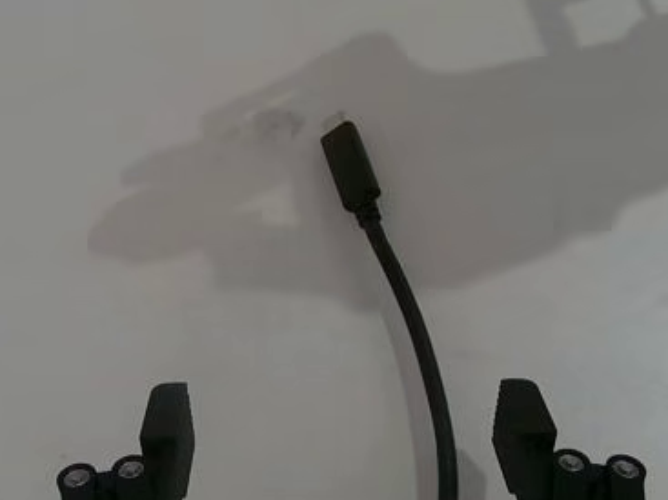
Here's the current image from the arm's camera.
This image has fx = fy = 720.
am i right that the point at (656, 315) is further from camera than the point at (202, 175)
no
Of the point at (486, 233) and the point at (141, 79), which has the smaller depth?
the point at (486, 233)
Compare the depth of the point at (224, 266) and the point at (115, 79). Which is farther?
the point at (115, 79)
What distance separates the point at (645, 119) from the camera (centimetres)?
around 24.0 cm
